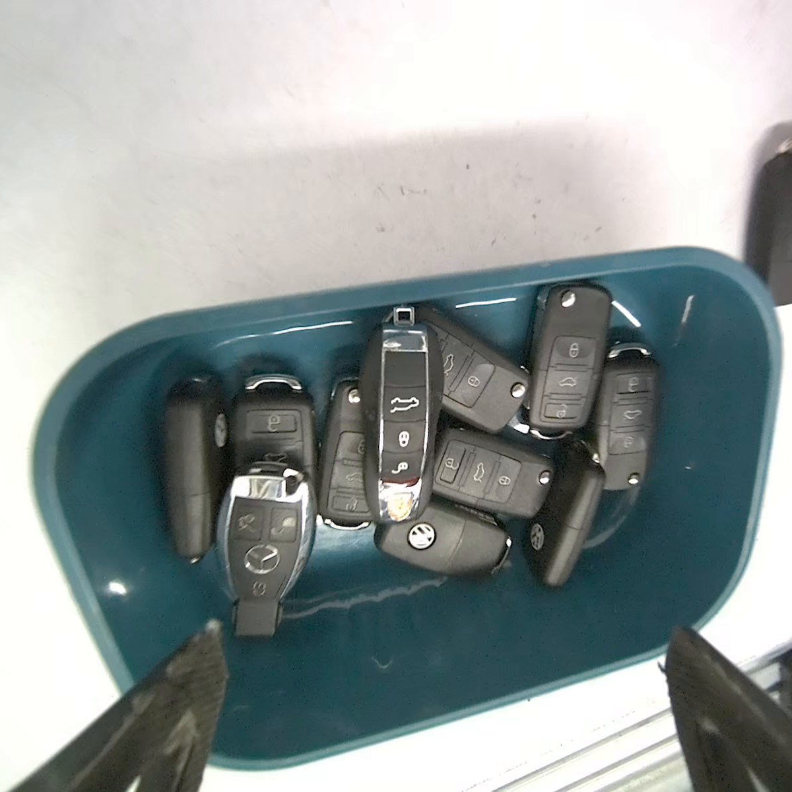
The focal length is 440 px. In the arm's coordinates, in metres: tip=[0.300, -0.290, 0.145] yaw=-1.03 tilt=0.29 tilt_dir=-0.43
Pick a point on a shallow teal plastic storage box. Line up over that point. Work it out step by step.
Shallow teal plastic storage box: at (398, 650)
Going straight down, the gripper lands at: (377, 470)
Error right in the picture ≈ 0.005 m
Error up in the picture ≈ -0.082 m
Picture right, in the arm's axes = (cos(yaw), sin(yaw)) = (cos(-1.03), sin(-1.03)) = (0.515, -0.857)
Picture up, in the arm's axes = (-sin(yaw), cos(yaw)) = (0.857, 0.515)
Move = error right · picture right + error up · picture up = 0.005 · (0.515, -0.857) + (-0.082) · (0.857, 0.515) = (-0.068, -0.047) m
New position = tip + move = (0.300, -0.290) + (-0.068, -0.047) = (0.232, -0.337) m
Length of the move = √((-0.068)² + (-0.047)²) = 0.083 m
Lined up to begin with (within 0.02 m)? 0.083 ≥ 0.02, so no
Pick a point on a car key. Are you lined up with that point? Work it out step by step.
Car key: at (490, 474)
Going straight down, the gripper lands at: (377, 470)
Error right in the picture ≈ 0.051 m
Error up in the picture ≈ -0.014 m
Picture right, in the arm's axes = (cos(yaw), sin(yaw)) = (cos(-1.03), sin(-1.03)) = (0.515, -0.857)
Picture up, in the arm's axes = (-sin(yaw), cos(yaw)) = (0.857, 0.515)
Move = error right · picture right + error up · picture up = 0.051 · (0.515, -0.857) + (-0.014) · (0.857, 0.515) = (0.014, -0.051) m
New position = tip + move = (0.300, -0.290) + (0.014, -0.051) = (0.314, -0.341) m
Length of the move = √(0.014² + (-0.051)²) = 0.053 m
Lined up (within 0.02 m)? 0.053 ≥ 0.02, so no
